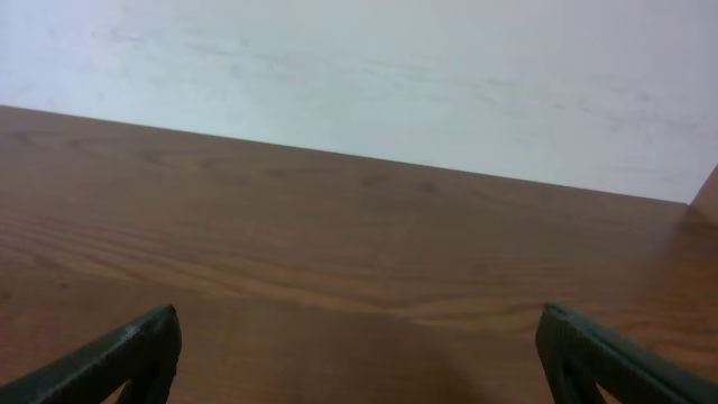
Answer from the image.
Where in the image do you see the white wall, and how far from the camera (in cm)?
(359, 77), 54.7 centimetres
